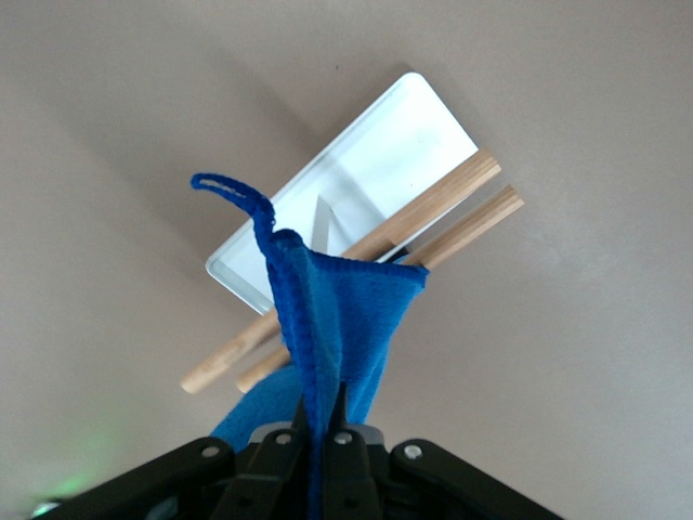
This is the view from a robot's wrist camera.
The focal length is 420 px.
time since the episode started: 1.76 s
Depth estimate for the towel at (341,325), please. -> 17.1cm
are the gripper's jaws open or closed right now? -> closed
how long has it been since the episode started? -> it's been 1.76 s since the episode started.
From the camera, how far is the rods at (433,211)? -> 21.4cm
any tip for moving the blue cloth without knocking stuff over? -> move it slowly and gently
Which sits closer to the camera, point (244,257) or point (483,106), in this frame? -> point (483,106)
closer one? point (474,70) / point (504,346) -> point (474,70)
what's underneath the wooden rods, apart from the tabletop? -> a white tray-like base is under the wooden rods.
